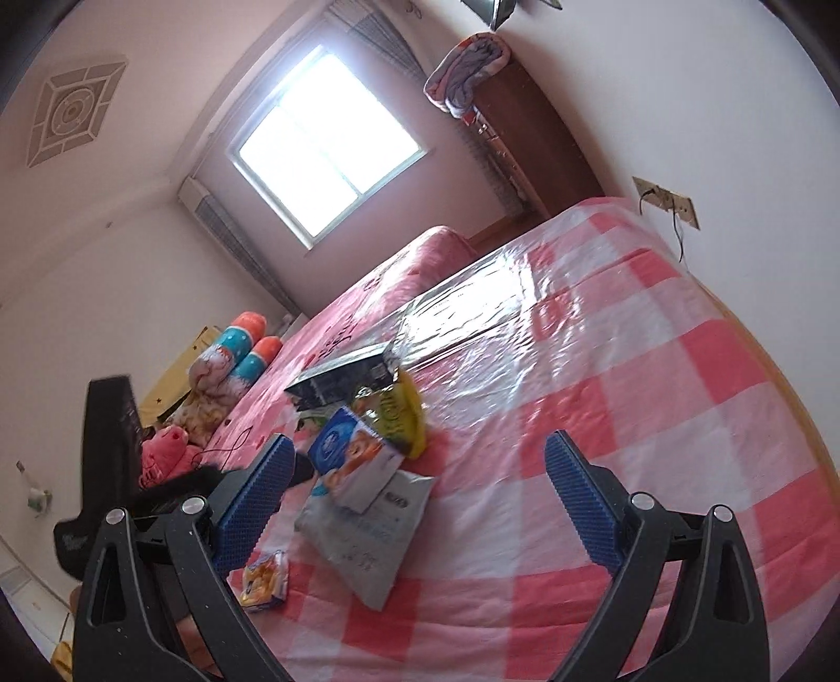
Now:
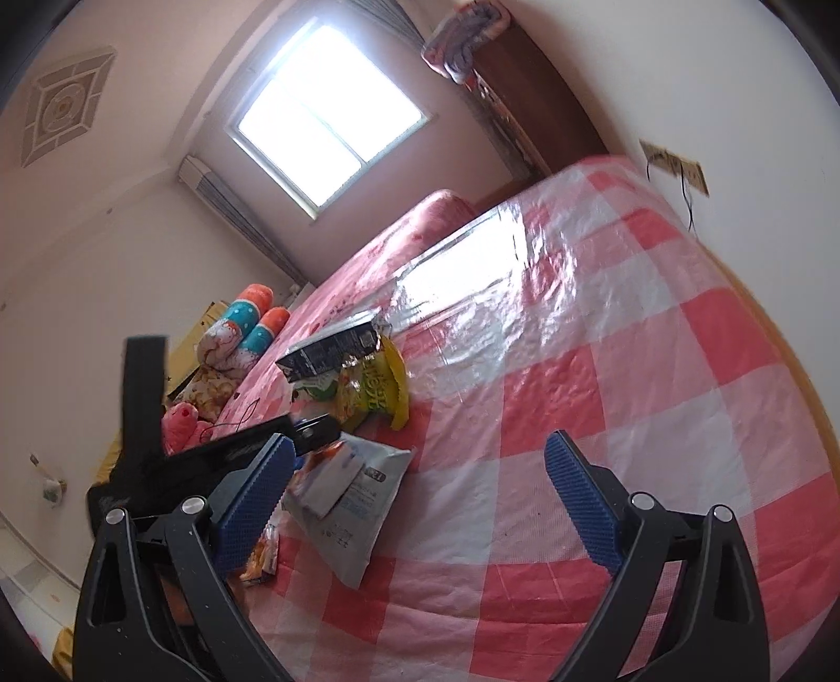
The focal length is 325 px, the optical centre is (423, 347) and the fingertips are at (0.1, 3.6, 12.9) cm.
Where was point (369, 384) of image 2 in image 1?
[386, 415]
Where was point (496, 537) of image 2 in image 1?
[523, 551]
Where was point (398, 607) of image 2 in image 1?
[427, 624]
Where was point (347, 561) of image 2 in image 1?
[370, 584]
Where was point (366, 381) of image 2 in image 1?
[383, 411]
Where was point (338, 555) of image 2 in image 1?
[360, 578]
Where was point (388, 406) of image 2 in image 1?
[407, 436]
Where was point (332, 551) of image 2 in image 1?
[353, 575]
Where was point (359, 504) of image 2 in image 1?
[382, 529]
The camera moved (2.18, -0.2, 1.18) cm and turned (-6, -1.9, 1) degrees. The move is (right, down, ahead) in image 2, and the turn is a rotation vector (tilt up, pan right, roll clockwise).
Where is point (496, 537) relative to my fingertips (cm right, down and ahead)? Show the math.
Same point in image 1: (523, 551)
Lens distortion: too large to triangulate
Estimated depth ~ 12.8 cm
Right of the camera ~ 3.4 cm
Down from the camera ~ 8.7 cm
From the fingertips = (right, down, depth) - fingertips = (3.4, 8.7, 12.8) - (0.1, 3.6, 12.9) = (3.3, 5.1, -0.1) cm
Would the fingertips close on that exact spot? no
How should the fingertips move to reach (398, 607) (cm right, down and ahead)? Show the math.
Same point in image 1: (427, 624)
Lens distortion: too large to triangulate
Estimated depth ~ 12.8 cm
Right of the camera ~ -1.3 cm
Down from the camera ~ 13.5 cm
From the fingertips = (right, down, depth) - fingertips = (-1.3, 13.5, 12.8) - (0.1, 3.6, 12.9) = (-1.4, 9.9, -0.1) cm
Would the fingertips close on that exact spot? no
